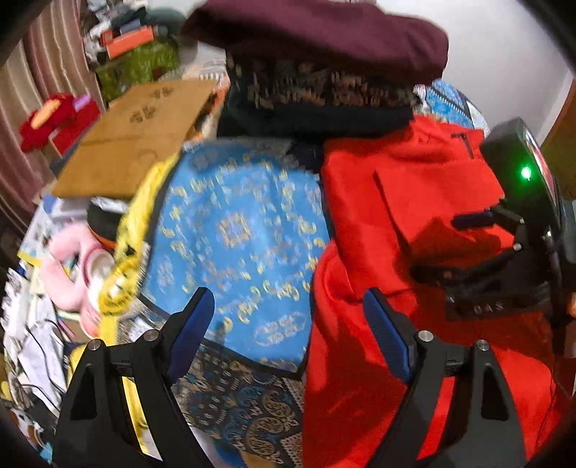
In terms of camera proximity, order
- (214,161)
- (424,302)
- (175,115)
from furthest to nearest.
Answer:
1. (175,115)
2. (214,161)
3. (424,302)

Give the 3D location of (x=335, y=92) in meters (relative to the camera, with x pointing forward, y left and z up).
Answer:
(0.188, -0.047, 0.143)

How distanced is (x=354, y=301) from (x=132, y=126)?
1.901ft

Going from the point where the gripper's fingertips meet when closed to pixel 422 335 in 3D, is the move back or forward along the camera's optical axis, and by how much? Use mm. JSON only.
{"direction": "back", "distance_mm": 63}

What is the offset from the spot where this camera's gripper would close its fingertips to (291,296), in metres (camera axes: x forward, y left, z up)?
(0.046, -0.002, -0.018)

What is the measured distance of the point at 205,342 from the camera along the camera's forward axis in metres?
0.162

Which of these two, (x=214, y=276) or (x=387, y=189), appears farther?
(x=387, y=189)

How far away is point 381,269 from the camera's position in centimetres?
16.9

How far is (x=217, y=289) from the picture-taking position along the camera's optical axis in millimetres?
175

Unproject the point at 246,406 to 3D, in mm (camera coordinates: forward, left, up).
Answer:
(138, 35, -144)

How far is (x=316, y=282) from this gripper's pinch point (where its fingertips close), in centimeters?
5.2

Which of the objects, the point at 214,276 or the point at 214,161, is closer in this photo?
the point at 214,276

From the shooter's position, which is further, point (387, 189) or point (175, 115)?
point (175, 115)

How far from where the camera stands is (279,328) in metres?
0.166

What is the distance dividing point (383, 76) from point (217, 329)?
0.275m

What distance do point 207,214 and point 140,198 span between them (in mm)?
101

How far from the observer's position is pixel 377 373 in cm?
11.9

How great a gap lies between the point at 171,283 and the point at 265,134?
0.207 metres

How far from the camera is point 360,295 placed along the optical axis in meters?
0.167

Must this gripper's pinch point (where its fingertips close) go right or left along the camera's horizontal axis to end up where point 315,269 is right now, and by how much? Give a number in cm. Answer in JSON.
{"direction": "right", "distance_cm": 2.3}

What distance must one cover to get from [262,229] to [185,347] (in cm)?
13.0

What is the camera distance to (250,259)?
182mm

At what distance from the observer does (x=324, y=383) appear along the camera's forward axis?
0.134 metres

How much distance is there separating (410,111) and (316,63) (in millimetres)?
145

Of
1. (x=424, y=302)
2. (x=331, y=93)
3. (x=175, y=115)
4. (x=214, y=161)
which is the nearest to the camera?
(x=424, y=302)

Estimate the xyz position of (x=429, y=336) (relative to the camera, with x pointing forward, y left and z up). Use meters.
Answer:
(0.066, -0.055, -0.041)

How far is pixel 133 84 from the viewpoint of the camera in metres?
0.828
